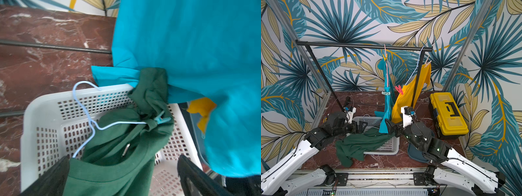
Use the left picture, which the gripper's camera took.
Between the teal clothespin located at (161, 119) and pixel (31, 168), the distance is twenty-seven centimetres.
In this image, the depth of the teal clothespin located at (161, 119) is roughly twenty-nine centimetres.
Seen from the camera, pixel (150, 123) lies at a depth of twenty-eight centimetres.
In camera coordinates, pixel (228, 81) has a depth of sixteen centimetres.
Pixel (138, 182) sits twenty-two centimetres from the camera.
